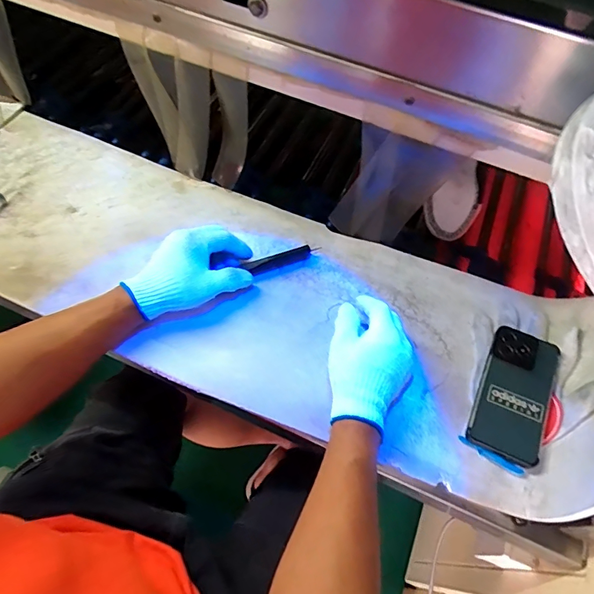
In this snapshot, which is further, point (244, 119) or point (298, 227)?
point (298, 227)

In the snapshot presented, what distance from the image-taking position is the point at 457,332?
0.581 metres

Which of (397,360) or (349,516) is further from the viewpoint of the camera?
(397,360)

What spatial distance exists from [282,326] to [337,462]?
0.638ft

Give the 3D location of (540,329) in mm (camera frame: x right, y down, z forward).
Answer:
(332, 44, 588)

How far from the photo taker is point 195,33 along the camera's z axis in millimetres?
526

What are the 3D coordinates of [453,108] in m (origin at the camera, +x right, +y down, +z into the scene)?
(0.166, -0.200, 0.458)

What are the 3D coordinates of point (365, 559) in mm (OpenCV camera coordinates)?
(61, 233, 384)

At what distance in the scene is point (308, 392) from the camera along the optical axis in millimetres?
523

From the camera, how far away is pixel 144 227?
63.6 centimetres

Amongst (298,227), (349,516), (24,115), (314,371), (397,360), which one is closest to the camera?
(349,516)

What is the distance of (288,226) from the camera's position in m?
0.658

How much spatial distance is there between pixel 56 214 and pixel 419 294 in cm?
54.1

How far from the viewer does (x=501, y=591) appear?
23.51 inches

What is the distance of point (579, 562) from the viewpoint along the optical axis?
46.6 cm

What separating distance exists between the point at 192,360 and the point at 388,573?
0.858m

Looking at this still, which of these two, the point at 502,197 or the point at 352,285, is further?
the point at 502,197

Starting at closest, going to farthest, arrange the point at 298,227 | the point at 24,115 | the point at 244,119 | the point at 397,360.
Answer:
1. the point at 397,360
2. the point at 244,119
3. the point at 298,227
4. the point at 24,115

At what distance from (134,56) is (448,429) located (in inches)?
26.08

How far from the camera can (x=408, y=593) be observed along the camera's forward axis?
1019mm

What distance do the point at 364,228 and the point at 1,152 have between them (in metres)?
0.576

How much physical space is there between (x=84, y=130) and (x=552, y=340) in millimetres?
795

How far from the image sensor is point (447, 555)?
788 millimetres
